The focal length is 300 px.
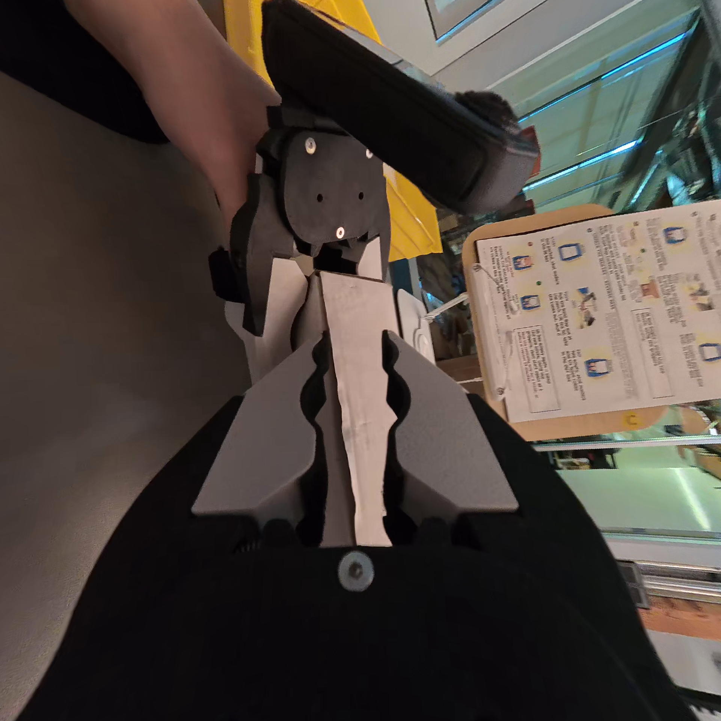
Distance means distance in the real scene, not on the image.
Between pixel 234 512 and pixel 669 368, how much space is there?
58.2 cm

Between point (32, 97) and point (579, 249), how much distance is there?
57.8 centimetres

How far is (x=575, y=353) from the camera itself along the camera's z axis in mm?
441

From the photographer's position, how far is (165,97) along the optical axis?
0.139 meters

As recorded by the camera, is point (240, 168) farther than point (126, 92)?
No

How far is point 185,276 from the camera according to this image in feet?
0.652

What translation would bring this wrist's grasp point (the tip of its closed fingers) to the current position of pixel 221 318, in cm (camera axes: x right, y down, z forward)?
(-9.8, -1.7, 6.4)

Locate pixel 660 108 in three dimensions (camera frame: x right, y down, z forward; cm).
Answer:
(352.5, -296.0, 355.1)

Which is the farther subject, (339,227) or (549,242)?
(549,242)

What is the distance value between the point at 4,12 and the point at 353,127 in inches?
6.51

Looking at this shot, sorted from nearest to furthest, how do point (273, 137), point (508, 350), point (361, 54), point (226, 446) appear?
point (226, 446) → point (361, 54) → point (273, 137) → point (508, 350)

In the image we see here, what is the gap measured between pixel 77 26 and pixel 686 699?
2.270 m

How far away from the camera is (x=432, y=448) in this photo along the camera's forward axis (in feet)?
0.251

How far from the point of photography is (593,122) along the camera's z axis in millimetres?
3755

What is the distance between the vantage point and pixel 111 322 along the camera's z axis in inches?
6.23

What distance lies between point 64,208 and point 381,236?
168 mm

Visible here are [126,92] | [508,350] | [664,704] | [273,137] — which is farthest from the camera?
[508,350]

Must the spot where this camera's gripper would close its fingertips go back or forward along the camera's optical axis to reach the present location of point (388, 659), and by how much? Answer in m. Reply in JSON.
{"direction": "back", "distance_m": 0.112}

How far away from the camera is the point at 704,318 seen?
42.8 cm

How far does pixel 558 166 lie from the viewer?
4.455 m

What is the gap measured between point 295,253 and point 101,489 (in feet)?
0.498

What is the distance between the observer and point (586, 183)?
491.4cm

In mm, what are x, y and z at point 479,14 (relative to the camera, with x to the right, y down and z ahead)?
(950, -2753, 2409)

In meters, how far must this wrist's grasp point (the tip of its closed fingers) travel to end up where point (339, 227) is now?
0.059

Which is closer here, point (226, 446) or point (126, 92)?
point (226, 446)

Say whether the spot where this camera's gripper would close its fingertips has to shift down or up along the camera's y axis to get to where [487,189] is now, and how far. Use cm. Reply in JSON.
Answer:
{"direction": "up", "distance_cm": 3.9}

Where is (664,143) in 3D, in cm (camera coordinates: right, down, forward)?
(364.0, -260.5, 362.7)
